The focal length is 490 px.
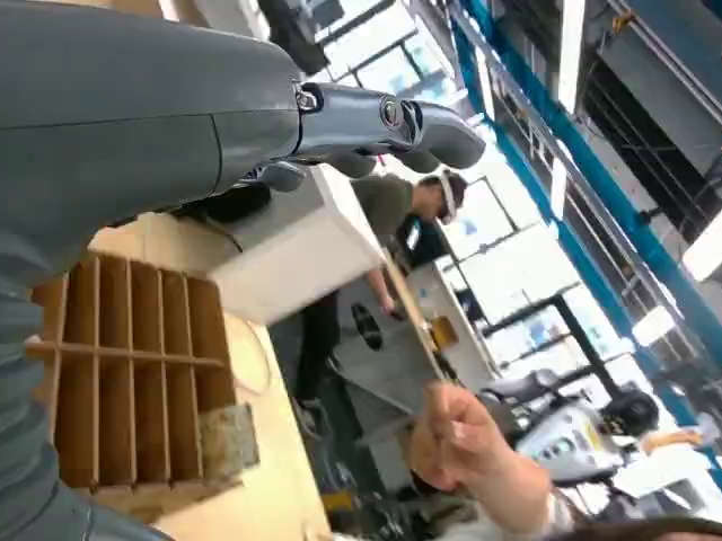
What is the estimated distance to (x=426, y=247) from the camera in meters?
3.396

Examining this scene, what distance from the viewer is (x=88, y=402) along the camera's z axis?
1.094ft

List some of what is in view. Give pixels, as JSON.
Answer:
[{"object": "rack", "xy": [134, 372]}]

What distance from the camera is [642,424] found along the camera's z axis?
201.7 cm

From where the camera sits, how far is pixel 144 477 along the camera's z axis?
1.109 feet

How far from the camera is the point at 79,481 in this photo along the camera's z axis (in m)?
0.306
